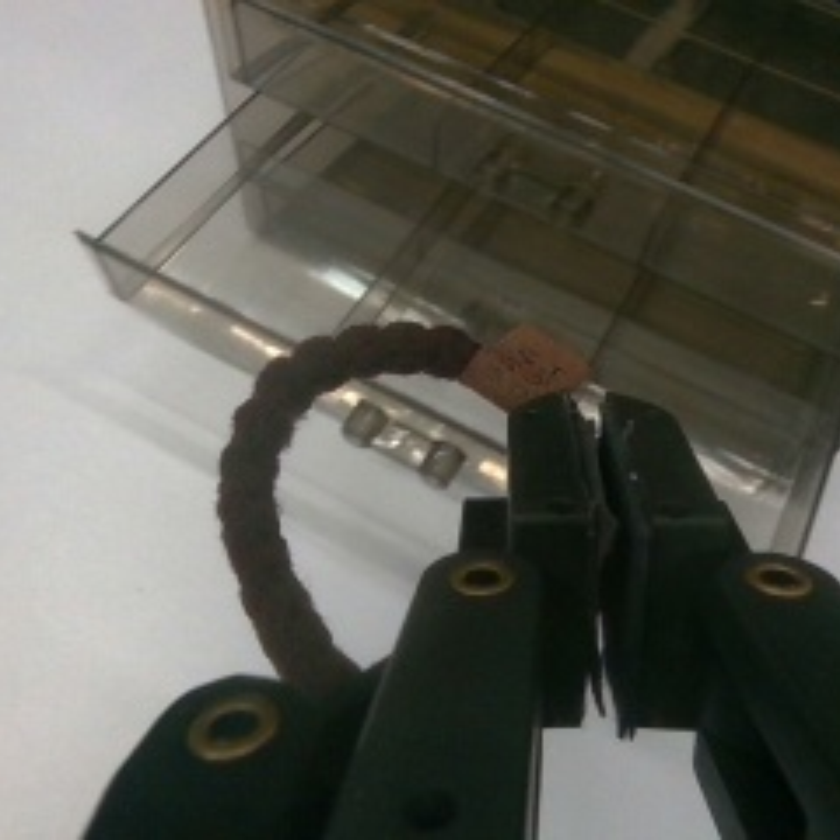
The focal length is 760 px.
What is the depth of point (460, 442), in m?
0.21
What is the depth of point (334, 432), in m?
0.27
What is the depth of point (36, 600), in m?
0.22
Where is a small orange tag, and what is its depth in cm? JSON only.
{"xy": [523, 369], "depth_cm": 12.7}
